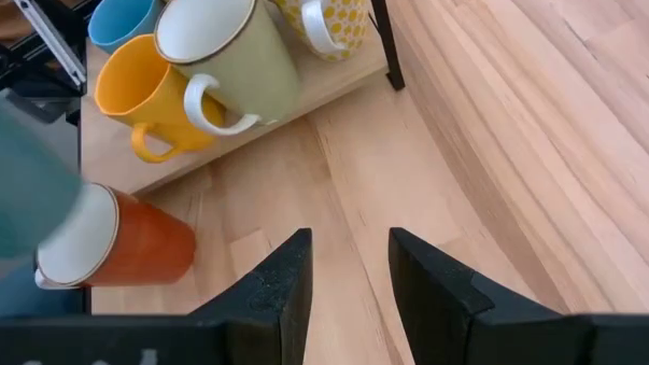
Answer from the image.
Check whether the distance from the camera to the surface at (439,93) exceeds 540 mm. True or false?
False.

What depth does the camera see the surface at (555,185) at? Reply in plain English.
Depth: 303 mm.

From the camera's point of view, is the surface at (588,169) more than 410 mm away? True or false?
False.

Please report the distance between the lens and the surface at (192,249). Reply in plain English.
I'd say 391 mm.

